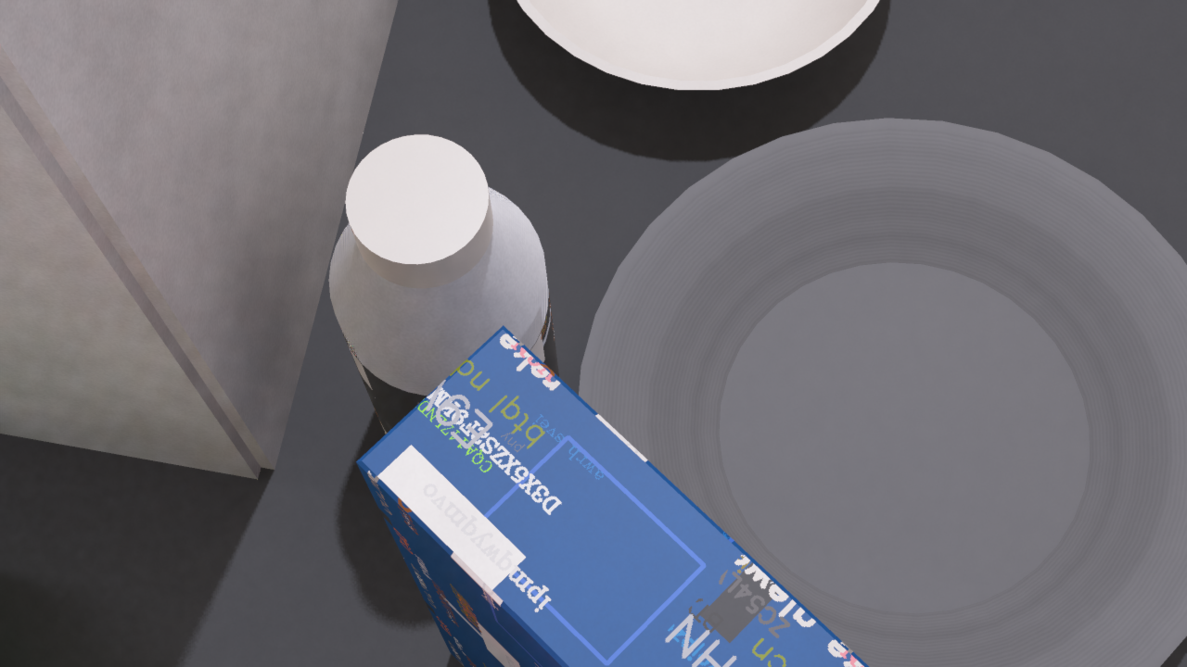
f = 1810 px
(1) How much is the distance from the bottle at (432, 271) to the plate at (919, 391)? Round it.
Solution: 17 centimetres
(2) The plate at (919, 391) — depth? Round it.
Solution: 50 centimetres
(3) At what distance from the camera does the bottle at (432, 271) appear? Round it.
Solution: 38 centimetres
